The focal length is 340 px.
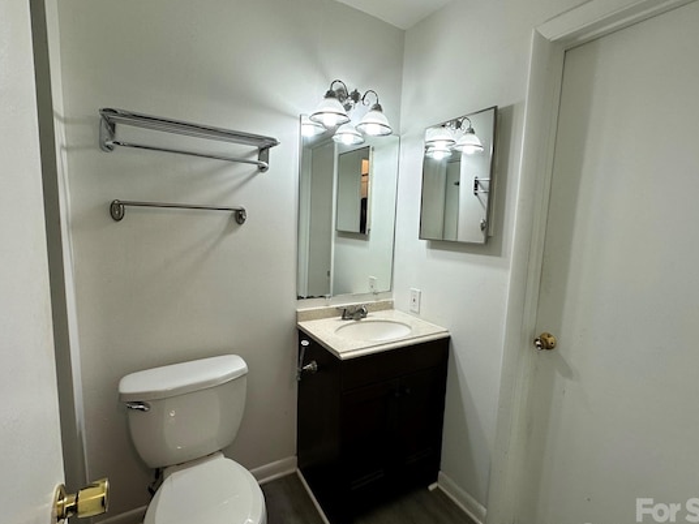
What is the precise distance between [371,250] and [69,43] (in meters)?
1.58

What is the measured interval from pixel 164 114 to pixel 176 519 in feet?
4.94

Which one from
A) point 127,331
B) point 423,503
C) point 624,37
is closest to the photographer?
point 624,37

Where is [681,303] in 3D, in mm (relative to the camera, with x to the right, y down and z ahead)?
(1042, 129, 1054)

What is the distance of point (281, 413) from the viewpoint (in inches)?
73.5

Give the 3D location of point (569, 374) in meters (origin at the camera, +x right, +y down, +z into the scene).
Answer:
(0.88, 0.45, 1.35)

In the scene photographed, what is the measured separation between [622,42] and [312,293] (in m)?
1.65

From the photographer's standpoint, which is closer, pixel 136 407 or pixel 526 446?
pixel 136 407

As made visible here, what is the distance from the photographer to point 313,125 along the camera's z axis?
5.74 ft

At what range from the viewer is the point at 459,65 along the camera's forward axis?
1.65 m

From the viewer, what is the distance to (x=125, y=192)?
4.52 ft

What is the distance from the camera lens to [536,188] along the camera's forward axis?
1.39m

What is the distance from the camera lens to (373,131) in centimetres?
169

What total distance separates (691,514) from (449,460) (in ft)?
3.14

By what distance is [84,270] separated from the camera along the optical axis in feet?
4.37

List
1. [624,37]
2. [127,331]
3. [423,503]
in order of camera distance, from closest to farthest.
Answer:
1. [624,37]
2. [127,331]
3. [423,503]

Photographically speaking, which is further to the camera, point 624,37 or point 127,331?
point 127,331

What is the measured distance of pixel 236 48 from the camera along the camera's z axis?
155cm

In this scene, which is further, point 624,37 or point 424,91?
point 424,91

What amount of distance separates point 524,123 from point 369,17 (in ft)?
3.58

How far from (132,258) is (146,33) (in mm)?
912

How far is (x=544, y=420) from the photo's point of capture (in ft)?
4.72

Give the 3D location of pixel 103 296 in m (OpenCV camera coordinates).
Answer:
(-0.99, 0.14, 1.38)
